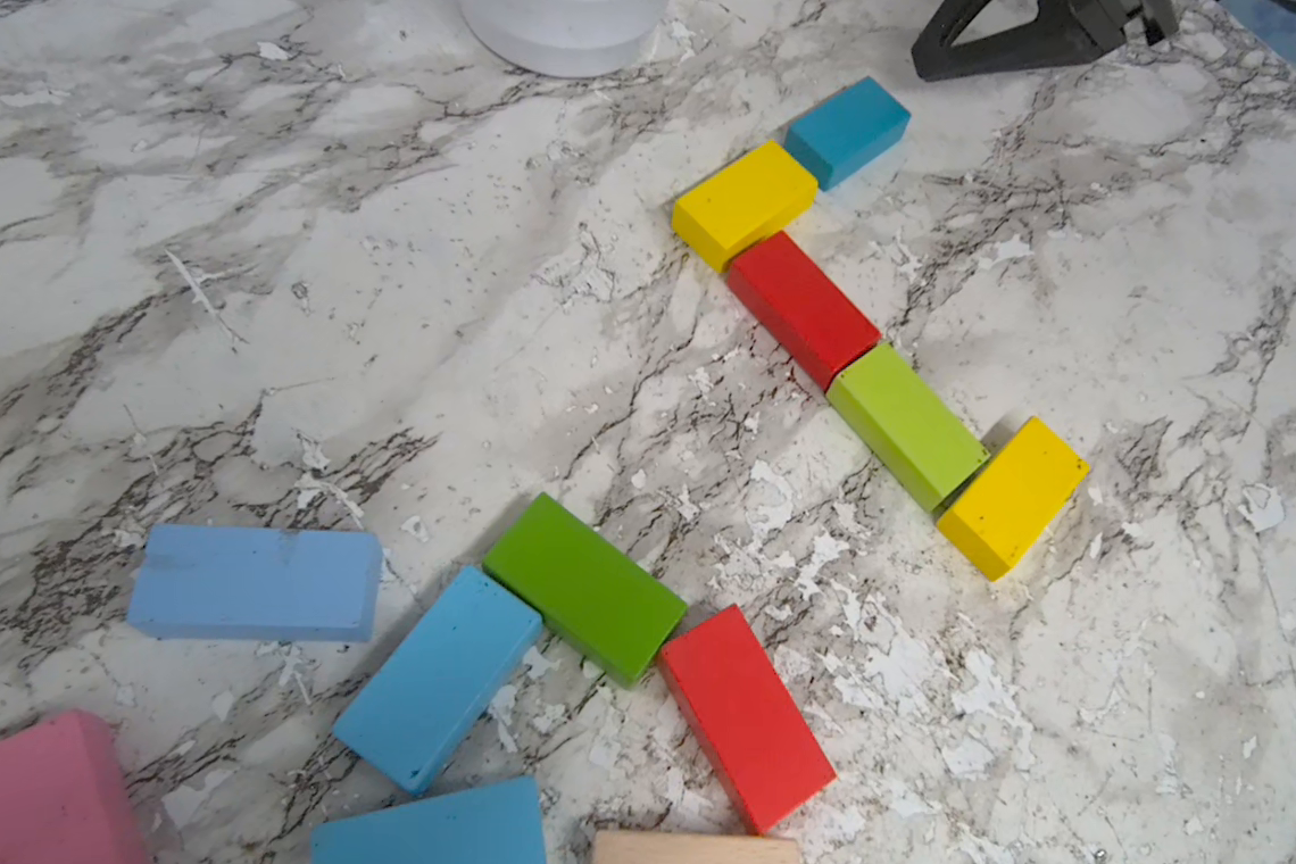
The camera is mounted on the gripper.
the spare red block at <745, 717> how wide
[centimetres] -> 3.1
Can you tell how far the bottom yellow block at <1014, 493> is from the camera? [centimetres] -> 29.1
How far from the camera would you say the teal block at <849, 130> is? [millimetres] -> 352
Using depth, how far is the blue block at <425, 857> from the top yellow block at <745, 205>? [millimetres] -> 250
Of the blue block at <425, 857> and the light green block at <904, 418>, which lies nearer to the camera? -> blue block
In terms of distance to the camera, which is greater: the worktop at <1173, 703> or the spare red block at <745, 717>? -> worktop
